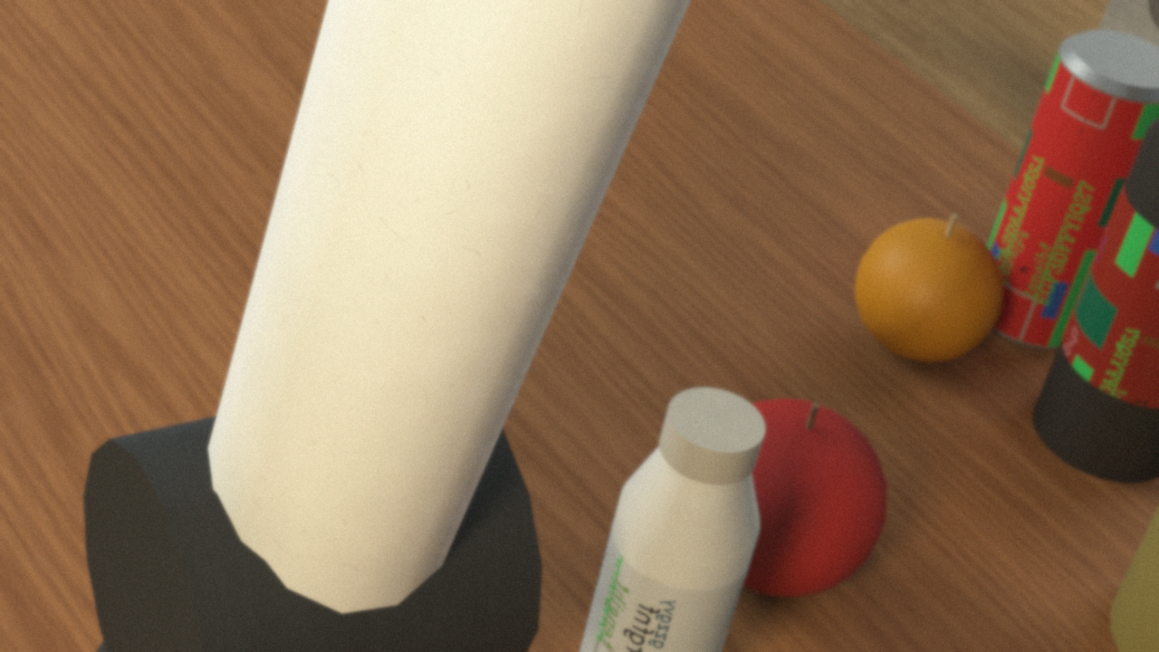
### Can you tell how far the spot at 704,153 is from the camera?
98.1 centimetres.

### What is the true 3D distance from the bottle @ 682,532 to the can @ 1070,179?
30.7 centimetres.

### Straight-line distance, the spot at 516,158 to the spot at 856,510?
32.6 centimetres.

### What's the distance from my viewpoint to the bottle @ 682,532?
62.4 centimetres.

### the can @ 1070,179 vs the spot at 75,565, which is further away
The can @ 1070,179.

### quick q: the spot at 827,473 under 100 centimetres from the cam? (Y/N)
Y.

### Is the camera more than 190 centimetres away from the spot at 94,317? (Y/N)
N.

